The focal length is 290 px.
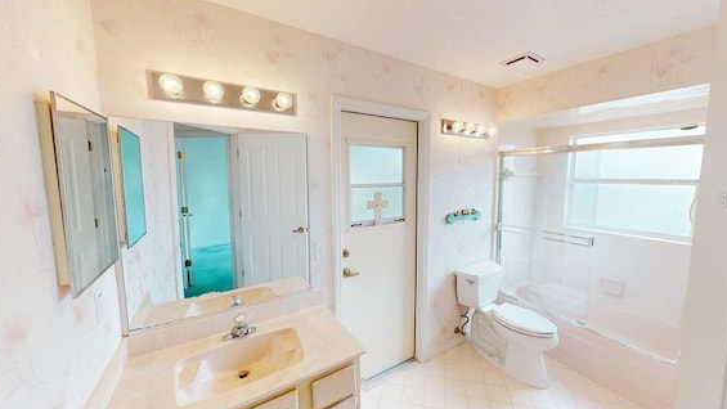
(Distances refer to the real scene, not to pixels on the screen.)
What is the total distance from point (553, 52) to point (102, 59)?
232 centimetres

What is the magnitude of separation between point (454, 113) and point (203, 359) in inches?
85.4

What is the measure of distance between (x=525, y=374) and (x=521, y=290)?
859 mm

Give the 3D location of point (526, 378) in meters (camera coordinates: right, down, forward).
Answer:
(1.20, 1.26, 2.06)

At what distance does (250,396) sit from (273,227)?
31.2 inches

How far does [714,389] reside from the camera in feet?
1.42

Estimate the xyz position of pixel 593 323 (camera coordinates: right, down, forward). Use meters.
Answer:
(1.96, 1.01, 2.36)

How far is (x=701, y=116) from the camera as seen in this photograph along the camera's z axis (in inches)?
73.8

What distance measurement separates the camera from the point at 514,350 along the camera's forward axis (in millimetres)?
2135

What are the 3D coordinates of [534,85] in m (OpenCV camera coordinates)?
(1.36, -0.94, 2.19)

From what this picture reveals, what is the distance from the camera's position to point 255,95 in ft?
4.67

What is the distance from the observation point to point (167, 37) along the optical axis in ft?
4.23

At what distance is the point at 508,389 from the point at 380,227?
147 cm

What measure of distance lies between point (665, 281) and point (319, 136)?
279cm

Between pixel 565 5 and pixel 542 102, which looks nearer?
pixel 565 5

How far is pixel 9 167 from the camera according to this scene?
2.19 feet

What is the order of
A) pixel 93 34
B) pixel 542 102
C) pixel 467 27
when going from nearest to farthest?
pixel 93 34
pixel 467 27
pixel 542 102

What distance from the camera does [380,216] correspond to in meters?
2.12

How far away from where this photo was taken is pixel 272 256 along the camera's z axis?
161 cm

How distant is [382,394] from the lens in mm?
2050

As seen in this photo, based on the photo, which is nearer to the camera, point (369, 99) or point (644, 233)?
point (369, 99)

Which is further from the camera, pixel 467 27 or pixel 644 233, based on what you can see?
pixel 644 233

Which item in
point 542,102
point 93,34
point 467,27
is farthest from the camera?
point 542,102
